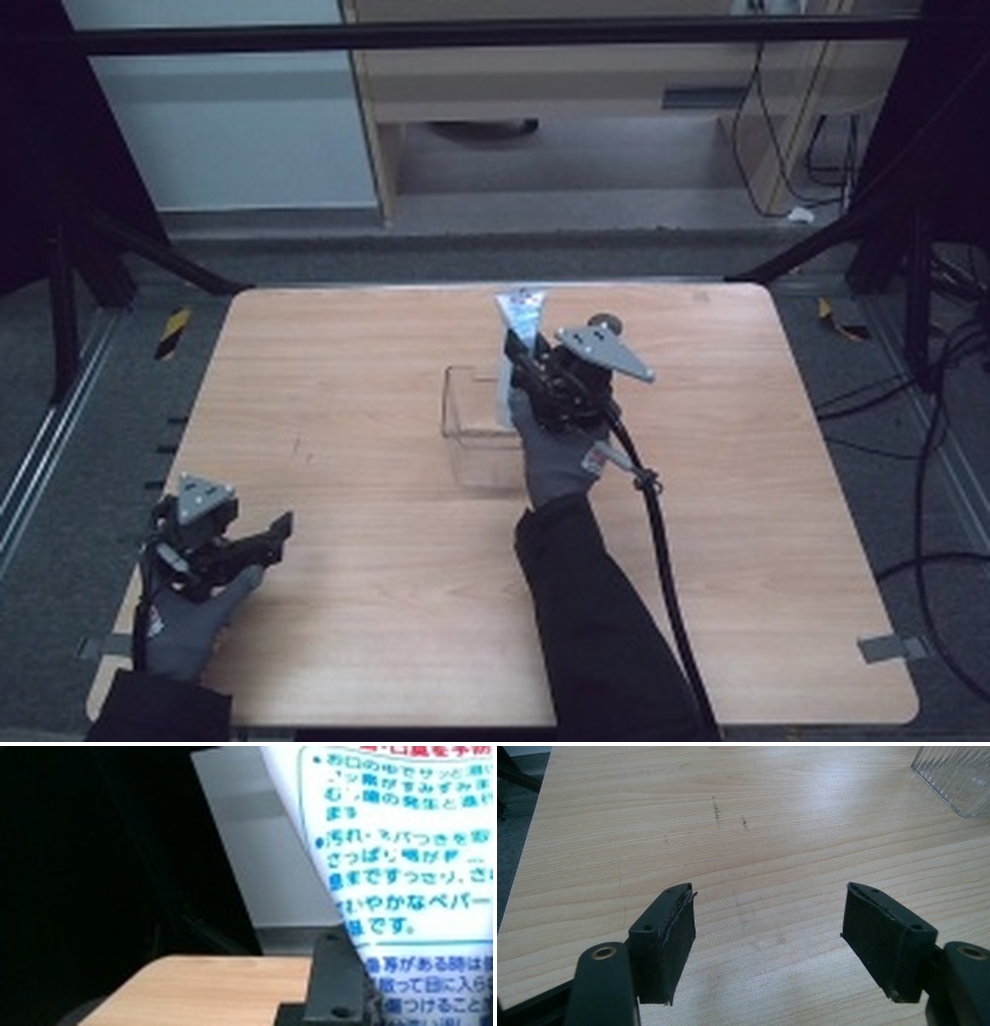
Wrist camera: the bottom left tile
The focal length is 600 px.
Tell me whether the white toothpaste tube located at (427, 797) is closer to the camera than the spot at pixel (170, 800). yes
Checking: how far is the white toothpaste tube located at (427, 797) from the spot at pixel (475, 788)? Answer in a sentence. Measured point to point, the white toothpaste tube located at (427, 797) and the spot at pixel (475, 788) are 0.8 cm apart.
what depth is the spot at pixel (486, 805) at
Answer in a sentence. In camera coordinates, the spot at pixel (486, 805) has a depth of 9.0 cm.
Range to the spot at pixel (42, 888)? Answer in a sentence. The spot at pixel (42, 888) sits 138.9 cm from the camera.
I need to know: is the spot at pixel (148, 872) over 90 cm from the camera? yes
